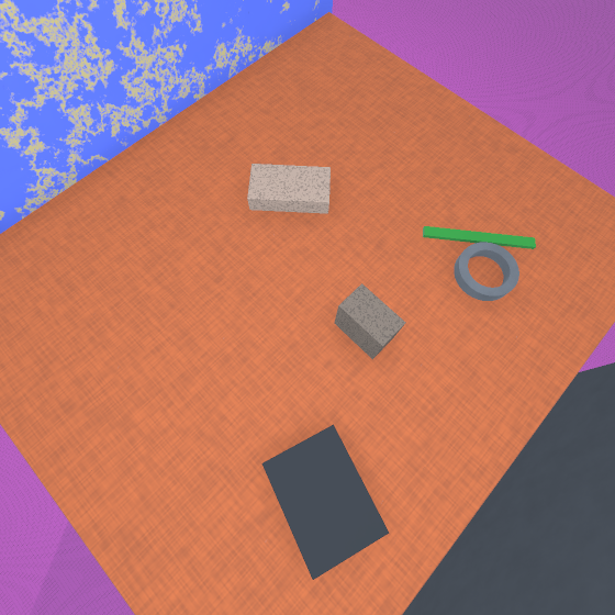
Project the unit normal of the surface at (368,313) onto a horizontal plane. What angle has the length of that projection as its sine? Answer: 0 degrees
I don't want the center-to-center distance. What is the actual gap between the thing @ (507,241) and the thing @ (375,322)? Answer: 19.7 centimeters
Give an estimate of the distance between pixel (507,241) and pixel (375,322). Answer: 35.2 centimeters
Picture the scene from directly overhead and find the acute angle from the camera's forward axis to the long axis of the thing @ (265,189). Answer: 89 degrees
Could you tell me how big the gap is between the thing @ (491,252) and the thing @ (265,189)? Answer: 26.2 centimeters
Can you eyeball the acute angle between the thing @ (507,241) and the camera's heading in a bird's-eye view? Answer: 85 degrees
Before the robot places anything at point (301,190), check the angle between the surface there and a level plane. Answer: 0 degrees
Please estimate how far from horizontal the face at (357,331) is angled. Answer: 89 degrees
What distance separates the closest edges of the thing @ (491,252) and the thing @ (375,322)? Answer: 16.5 centimeters
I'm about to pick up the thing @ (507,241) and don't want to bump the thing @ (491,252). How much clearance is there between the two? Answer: 1.1 centimeters
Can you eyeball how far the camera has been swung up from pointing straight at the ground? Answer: 21 degrees
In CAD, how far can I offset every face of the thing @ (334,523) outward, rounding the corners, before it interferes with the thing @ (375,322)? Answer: 13.3 centimeters
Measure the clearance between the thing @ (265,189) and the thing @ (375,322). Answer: 19.7 centimeters
